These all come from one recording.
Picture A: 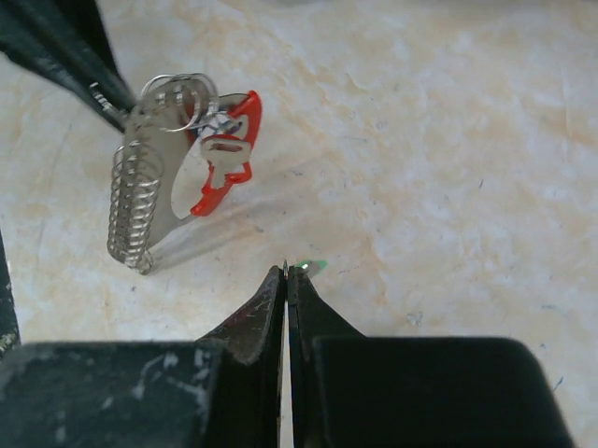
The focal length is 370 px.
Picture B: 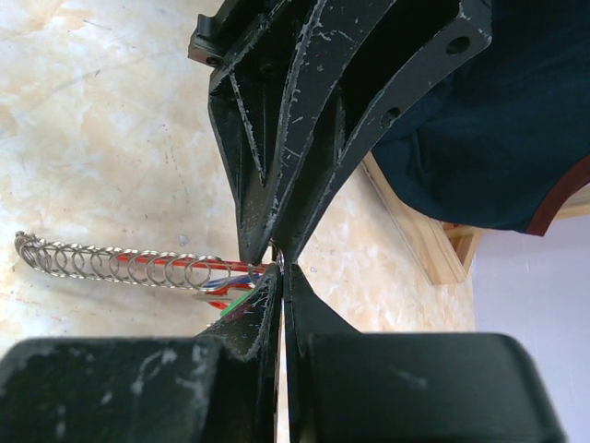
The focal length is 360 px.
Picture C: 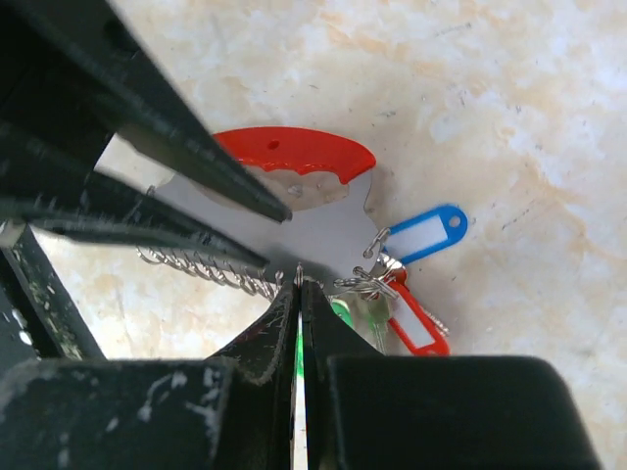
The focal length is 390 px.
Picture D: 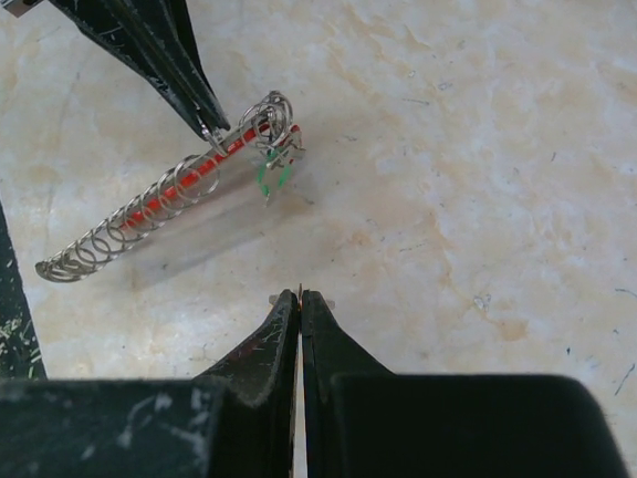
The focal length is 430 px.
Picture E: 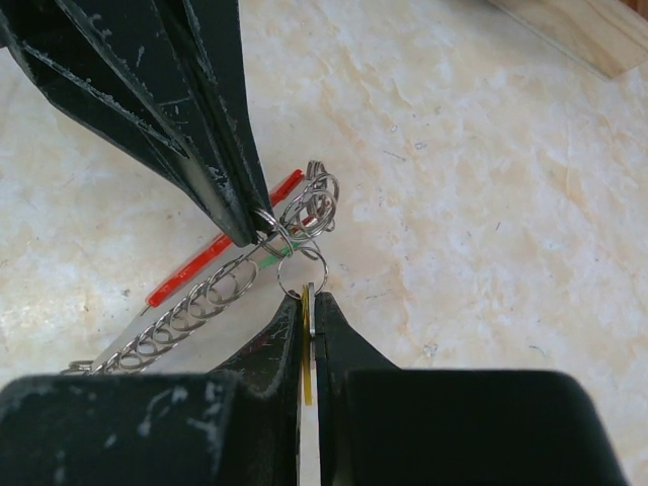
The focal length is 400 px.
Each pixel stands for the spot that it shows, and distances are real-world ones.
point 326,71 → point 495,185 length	16.4 cm
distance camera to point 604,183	36.9 cm
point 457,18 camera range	34.1 cm
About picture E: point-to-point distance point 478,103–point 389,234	14.7 cm
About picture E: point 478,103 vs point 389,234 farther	point 478,103
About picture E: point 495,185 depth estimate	32.5 cm
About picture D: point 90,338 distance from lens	26.0 cm
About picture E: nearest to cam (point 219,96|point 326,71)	point 219,96
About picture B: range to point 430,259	50.5 cm
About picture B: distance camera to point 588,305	50.8 cm
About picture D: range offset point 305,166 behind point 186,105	12.4 cm
